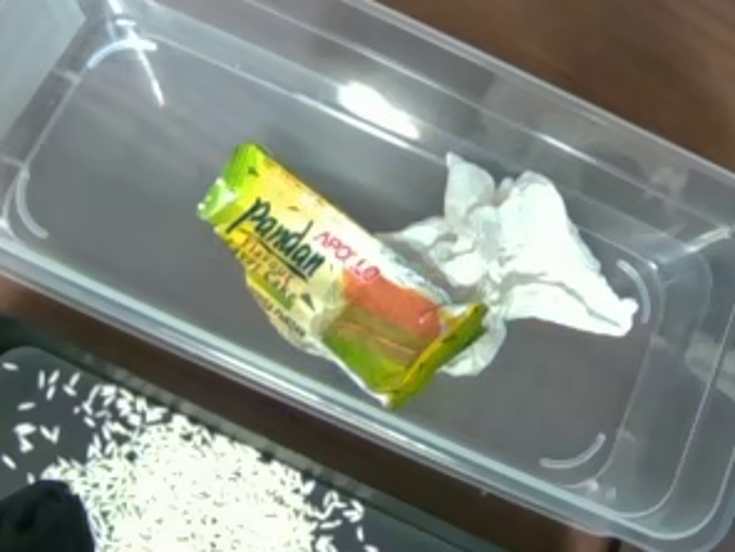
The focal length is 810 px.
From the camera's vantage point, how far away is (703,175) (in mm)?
284

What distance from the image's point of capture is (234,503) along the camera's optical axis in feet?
1.141

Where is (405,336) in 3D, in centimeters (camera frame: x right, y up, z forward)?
(1.6, -2.4, 32.7)

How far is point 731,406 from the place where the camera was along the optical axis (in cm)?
27.5

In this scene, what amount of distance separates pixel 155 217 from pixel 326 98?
95mm

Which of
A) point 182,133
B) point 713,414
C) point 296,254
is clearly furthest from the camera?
point 182,133

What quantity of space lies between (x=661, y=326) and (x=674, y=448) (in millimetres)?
79

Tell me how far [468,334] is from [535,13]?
185 mm

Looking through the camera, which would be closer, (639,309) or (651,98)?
(639,309)

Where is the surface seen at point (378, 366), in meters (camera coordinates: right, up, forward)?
(0.005, -0.036, 0.324)

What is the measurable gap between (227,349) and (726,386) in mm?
186

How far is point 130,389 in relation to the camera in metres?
0.355

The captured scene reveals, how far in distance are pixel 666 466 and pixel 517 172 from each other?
13.5cm

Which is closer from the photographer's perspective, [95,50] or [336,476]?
[336,476]

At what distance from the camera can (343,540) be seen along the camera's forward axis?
34.7 centimetres

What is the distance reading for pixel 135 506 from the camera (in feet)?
1.135

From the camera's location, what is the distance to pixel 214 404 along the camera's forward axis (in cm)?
35.5

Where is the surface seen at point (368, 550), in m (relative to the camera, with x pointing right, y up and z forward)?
(0.002, -0.115, 0.347)

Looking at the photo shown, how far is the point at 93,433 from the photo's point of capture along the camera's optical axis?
1.151 ft

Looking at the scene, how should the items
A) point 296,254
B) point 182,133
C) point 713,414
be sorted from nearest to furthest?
point 713,414 → point 296,254 → point 182,133

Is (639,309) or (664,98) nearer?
(639,309)

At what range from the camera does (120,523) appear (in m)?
0.345

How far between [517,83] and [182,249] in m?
0.169
